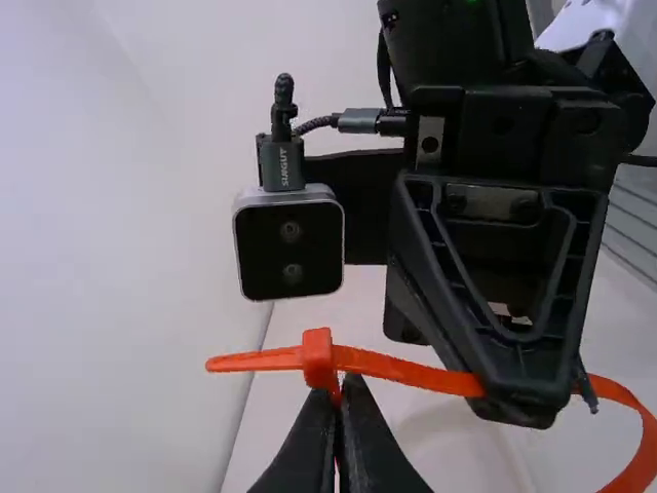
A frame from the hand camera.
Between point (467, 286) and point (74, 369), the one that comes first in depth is point (467, 286).
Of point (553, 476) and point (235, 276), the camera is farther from point (235, 276).
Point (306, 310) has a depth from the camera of 94.0 centimetres.
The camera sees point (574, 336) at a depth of 8.7 centimetres.
